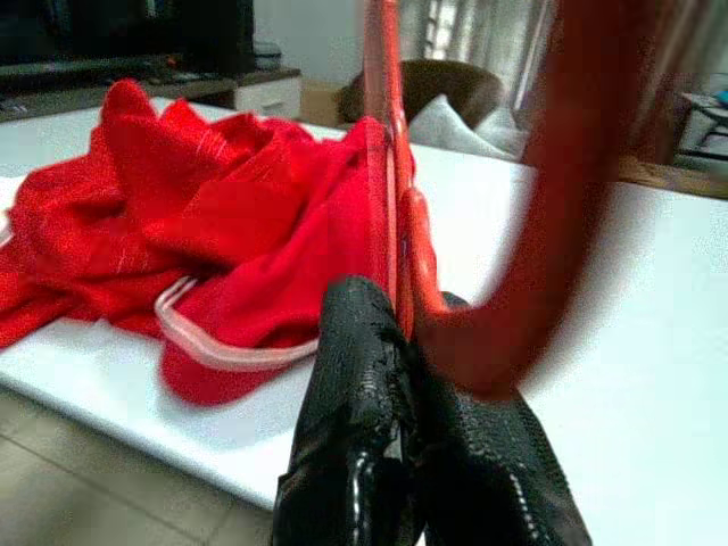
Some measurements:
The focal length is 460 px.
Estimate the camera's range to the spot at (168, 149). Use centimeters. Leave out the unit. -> 28.6
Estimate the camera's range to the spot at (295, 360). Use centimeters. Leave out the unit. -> 25.9
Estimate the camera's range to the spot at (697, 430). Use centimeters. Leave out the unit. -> 26.3
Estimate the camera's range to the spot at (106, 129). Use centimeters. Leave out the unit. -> 28.5
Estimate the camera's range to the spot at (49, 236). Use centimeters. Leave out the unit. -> 26.9
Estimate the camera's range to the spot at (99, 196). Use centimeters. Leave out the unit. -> 29.1
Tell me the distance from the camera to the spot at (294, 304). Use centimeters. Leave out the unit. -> 25.6
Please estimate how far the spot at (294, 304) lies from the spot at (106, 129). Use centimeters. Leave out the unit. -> 16.2
